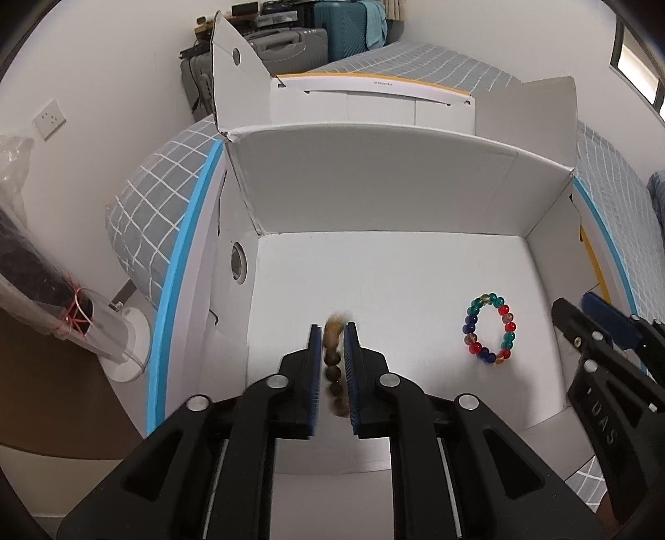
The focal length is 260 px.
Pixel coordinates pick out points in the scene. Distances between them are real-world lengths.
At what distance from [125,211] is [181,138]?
6.63 inches

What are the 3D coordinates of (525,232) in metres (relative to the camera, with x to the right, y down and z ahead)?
(0.243, -0.051, 0.249)

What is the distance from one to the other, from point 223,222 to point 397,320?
6.25 inches

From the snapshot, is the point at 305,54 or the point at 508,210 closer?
the point at 508,210

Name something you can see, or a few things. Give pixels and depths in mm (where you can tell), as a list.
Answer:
- white cardboard box (374, 179): 195 mm
- wooden bead bracelet (335, 366)

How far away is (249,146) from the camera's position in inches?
6.32

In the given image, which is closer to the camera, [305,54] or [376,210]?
[376,210]

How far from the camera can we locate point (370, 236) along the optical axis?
0.253m

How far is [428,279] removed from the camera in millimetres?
231

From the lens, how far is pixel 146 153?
2.000ft

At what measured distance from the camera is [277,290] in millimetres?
226

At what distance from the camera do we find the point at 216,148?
0.142 m

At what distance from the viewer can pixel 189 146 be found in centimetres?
33.5

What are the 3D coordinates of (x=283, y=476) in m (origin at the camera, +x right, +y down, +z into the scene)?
(-0.037, 0.160, 0.153)

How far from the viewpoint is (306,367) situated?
8.1cm

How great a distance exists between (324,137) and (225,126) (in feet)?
0.243

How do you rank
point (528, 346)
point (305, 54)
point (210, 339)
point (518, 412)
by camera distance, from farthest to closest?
point (305, 54), point (528, 346), point (518, 412), point (210, 339)

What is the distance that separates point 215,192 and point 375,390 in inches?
5.46
